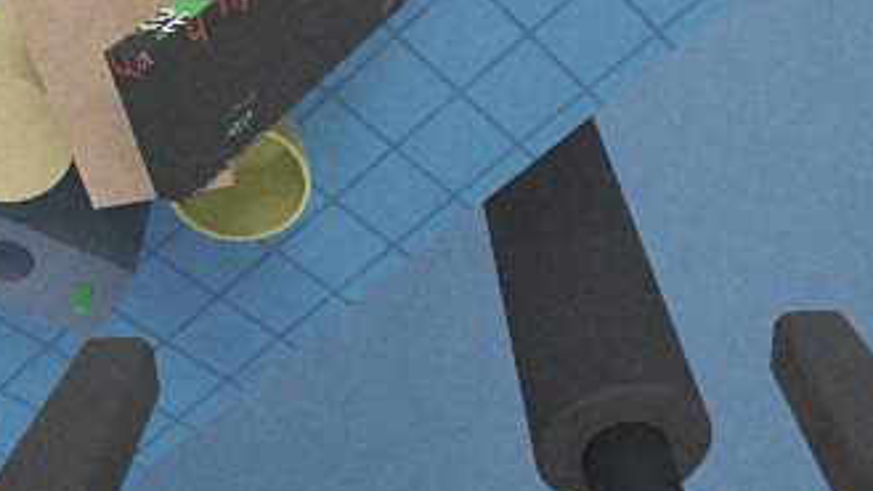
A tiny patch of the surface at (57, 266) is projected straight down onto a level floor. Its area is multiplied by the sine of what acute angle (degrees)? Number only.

90

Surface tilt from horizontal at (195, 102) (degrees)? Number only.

56

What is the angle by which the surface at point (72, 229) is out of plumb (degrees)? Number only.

1

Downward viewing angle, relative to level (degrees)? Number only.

51

